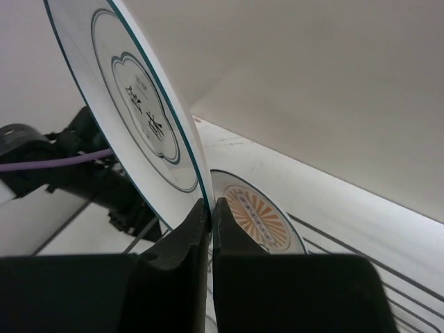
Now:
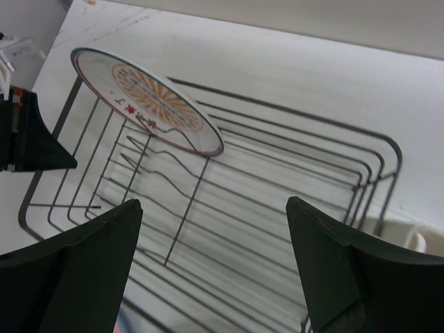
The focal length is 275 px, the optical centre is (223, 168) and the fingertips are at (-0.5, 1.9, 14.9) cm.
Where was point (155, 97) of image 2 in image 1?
[253, 215]
